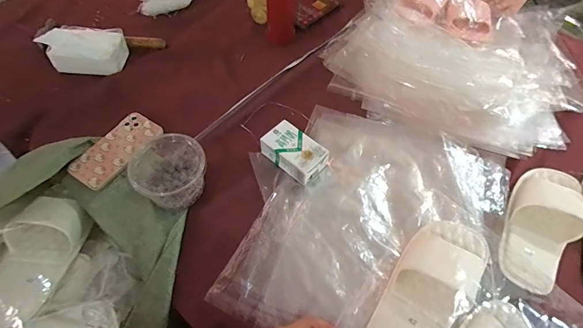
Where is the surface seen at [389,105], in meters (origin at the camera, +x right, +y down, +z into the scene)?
(0.186, -0.113, 0.690)

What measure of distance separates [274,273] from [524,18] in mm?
778

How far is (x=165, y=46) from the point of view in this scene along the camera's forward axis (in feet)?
2.646

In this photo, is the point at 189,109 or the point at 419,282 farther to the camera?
the point at 189,109

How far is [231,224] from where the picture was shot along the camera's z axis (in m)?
0.577

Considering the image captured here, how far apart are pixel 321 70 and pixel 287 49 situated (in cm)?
11.0

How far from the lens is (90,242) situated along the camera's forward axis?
61.0cm

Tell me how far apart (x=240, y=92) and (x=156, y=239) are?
37.3 cm

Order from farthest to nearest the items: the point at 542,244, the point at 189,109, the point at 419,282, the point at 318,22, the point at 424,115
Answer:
the point at 318,22, the point at 189,109, the point at 424,115, the point at 542,244, the point at 419,282

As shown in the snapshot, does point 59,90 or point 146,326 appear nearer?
point 146,326

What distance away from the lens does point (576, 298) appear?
1.685ft

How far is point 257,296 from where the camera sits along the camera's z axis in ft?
1.672

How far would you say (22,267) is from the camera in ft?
1.783

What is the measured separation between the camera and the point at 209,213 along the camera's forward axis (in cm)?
58.8

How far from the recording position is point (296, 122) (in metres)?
0.719

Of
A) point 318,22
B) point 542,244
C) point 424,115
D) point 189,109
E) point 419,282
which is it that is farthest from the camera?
point 318,22

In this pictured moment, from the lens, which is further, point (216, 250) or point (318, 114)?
point (318, 114)

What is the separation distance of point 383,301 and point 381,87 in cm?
38.9

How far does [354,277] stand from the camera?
51.5 centimetres

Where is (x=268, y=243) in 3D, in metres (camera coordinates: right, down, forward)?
(-0.034, 0.120, 0.547)

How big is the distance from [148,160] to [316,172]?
27.8 centimetres

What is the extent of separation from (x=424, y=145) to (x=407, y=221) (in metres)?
0.159

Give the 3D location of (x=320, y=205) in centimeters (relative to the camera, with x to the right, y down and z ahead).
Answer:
(4.6, 6.6, 58.3)
